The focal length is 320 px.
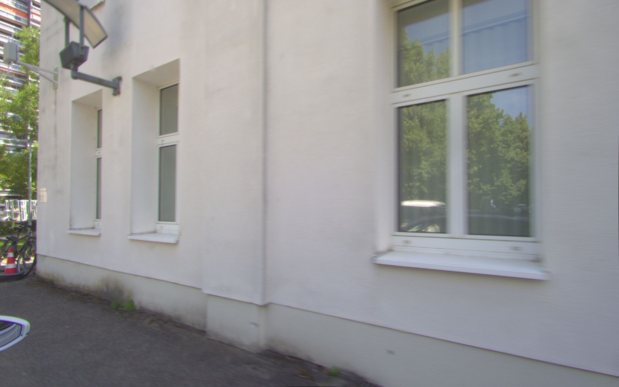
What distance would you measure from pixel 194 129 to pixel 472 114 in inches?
122

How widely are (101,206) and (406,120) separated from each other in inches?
187

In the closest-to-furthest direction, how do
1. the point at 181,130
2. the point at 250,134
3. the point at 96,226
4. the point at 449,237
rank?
the point at 449,237 → the point at 250,134 → the point at 181,130 → the point at 96,226

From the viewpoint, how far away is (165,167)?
516cm

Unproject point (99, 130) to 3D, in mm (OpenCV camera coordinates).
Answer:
(-4019, -1269, 6056)

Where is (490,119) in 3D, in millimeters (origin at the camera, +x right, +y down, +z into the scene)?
(1696, -720, 2971)

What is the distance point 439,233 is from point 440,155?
76cm

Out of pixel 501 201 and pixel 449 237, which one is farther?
pixel 501 201

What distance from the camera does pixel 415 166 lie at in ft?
10.9

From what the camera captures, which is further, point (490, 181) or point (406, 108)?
point (406, 108)

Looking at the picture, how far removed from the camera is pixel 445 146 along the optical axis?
10.5ft

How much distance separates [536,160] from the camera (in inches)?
109

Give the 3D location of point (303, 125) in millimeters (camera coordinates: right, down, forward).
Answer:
(-57, -680, 3041)

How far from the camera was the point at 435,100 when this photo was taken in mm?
2788

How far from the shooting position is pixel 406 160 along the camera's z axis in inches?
131

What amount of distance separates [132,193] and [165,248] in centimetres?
114

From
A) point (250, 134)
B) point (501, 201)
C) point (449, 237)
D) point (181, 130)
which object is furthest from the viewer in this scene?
point (181, 130)

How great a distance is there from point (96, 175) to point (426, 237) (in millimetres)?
6102

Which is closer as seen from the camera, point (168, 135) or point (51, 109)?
point (168, 135)

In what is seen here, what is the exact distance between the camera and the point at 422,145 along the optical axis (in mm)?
3317

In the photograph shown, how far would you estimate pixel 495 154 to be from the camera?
2945mm

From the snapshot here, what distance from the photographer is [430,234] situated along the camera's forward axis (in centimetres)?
275

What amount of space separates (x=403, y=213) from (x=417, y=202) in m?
0.22
